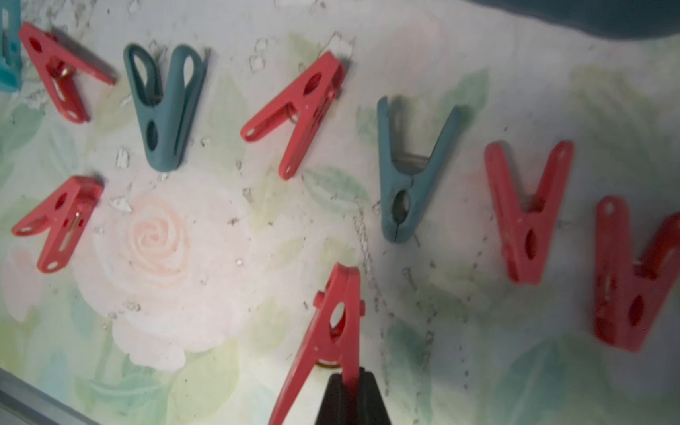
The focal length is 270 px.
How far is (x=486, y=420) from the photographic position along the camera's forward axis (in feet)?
0.378

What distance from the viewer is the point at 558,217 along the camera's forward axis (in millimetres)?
114

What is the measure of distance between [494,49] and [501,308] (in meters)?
0.107

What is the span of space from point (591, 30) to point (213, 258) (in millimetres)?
200

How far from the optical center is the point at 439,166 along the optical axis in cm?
11.3

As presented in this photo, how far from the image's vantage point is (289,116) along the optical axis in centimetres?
13.3

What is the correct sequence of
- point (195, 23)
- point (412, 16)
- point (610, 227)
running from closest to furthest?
point (610, 227) < point (412, 16) < point (195, 23)

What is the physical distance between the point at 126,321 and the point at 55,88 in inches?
5.04

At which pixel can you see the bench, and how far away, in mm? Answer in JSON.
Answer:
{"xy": [191, 314], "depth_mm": 146}

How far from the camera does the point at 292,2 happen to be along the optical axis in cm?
14.1

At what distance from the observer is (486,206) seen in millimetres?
119

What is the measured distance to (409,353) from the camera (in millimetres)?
123

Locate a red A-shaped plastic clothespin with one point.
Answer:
[326, 334]

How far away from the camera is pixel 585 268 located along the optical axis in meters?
0.111

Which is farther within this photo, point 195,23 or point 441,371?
point 195,23

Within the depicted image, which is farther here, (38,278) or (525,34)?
(38,278)

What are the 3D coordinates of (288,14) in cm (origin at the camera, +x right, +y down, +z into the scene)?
(-2.6, -9.2, 14.2)

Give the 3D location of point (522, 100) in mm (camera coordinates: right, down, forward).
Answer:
(80, -45, 119)

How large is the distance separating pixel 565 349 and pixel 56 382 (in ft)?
0.920
